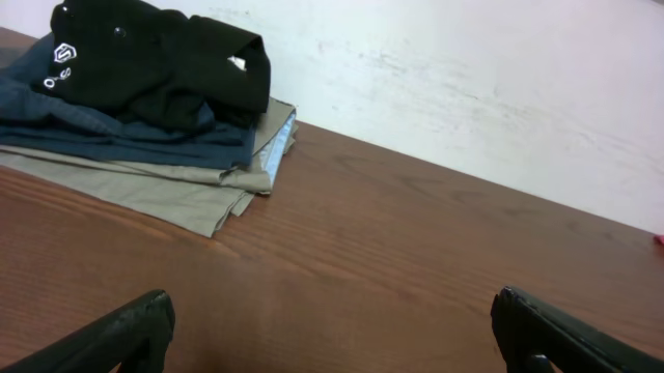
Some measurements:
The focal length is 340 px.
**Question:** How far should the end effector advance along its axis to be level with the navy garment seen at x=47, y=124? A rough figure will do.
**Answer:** 9 in

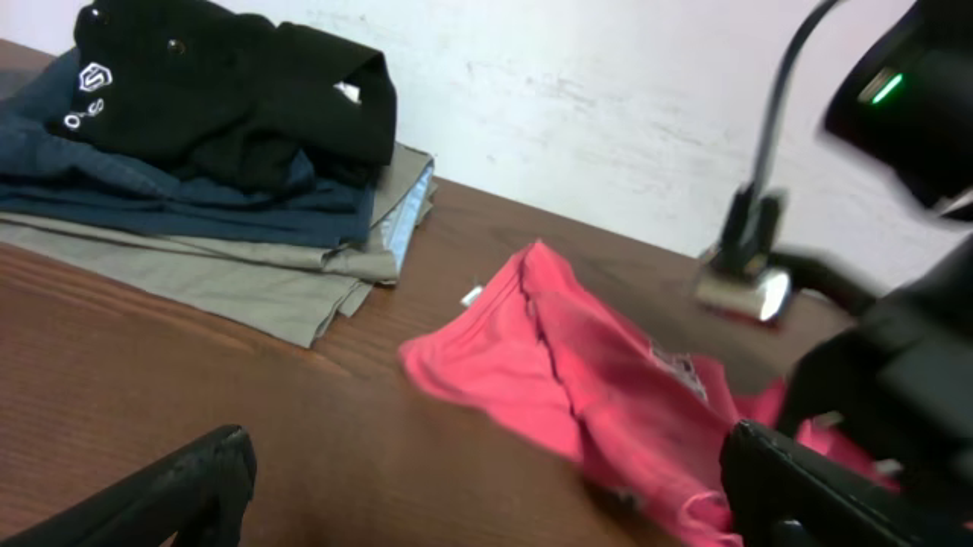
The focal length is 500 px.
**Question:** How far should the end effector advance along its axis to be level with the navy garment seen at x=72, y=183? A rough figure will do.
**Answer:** 9 in

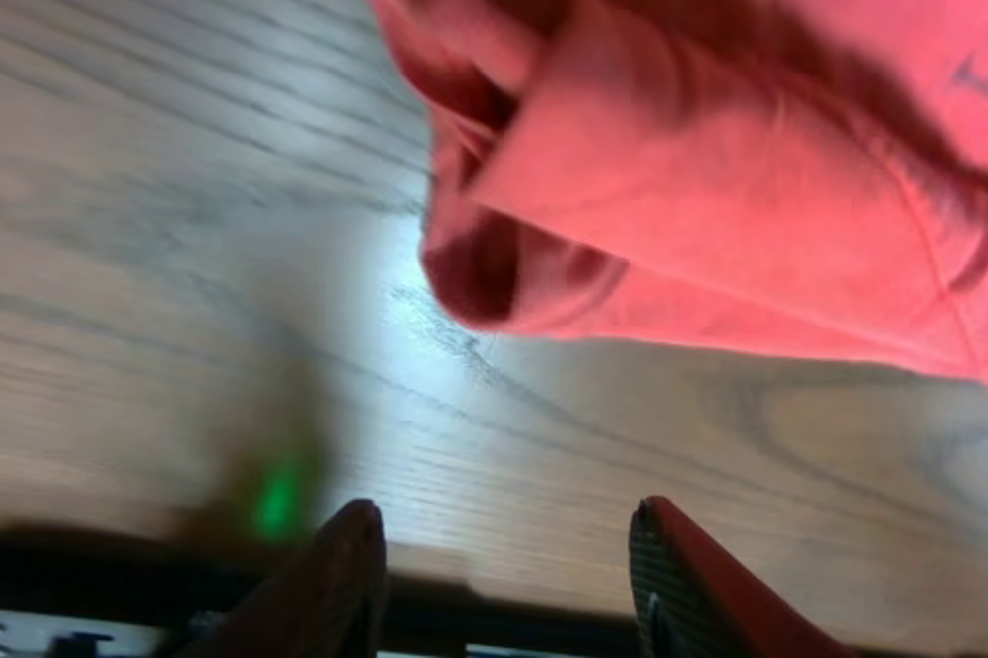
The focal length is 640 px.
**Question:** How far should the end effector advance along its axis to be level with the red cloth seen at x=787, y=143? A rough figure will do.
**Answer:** 3 in

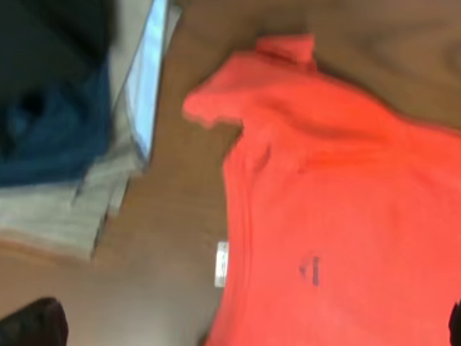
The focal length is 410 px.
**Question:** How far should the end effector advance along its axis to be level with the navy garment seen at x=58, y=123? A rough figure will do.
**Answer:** 10 in

